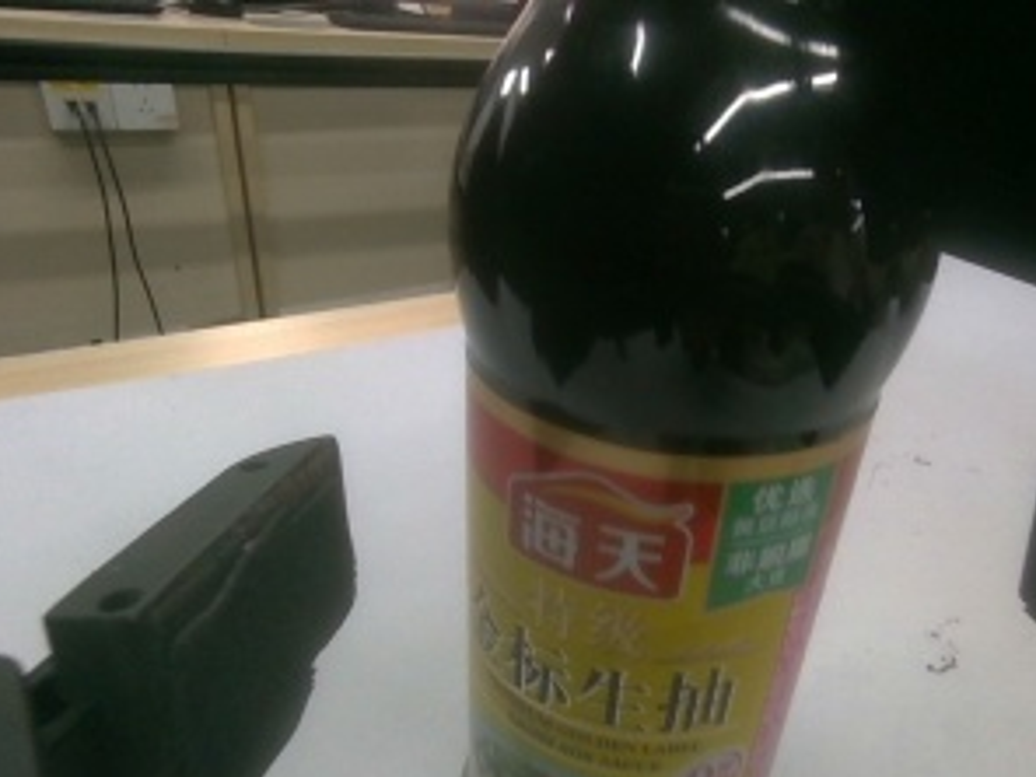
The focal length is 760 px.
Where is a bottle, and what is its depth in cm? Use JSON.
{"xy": [698, 257], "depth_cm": 7.7}
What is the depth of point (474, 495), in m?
0.11
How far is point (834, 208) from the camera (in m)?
0.08
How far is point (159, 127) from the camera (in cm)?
122.0
